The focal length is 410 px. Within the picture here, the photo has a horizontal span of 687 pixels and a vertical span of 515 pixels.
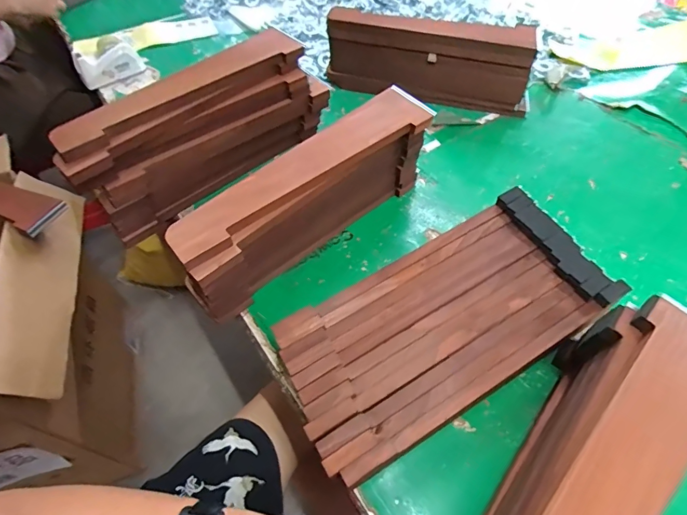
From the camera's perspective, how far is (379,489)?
0.40 meters

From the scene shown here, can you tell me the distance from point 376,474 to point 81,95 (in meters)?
1.09

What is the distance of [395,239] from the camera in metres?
0.59

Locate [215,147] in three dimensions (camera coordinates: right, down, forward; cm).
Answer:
(-18.3, -15.7, 59.4)

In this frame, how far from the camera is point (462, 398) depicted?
40.0cm

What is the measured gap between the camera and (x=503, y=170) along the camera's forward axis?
26.25 inches

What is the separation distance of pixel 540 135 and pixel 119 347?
1.06m

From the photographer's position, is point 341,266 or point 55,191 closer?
point 341,266

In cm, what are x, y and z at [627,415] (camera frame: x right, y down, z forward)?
(20.2, 11.3, 29.6)

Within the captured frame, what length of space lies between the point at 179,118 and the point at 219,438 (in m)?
0.43

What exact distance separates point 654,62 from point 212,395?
1.30m

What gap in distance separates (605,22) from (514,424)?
0.97 m

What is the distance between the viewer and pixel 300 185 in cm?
46.0

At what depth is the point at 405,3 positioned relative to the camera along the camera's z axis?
0.96 metres

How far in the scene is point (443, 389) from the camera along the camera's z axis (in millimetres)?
404

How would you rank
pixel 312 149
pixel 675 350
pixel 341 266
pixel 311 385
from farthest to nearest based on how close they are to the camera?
1. pixel 341 266
2. pixel 312 149
3. pixel 311 385
4. pixel 675 350

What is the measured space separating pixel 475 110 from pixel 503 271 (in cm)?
41.3

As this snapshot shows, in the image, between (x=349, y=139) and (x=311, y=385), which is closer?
(x=311, y=385)

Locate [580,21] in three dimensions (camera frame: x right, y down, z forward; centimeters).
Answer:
(53.9, -53.9, 94.6)

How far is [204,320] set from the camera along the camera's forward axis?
123.7cm

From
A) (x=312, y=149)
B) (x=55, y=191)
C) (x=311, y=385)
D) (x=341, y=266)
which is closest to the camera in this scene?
(x=311, y=385)

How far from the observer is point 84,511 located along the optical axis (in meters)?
0.32

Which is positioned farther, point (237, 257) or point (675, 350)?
point (237, 257)
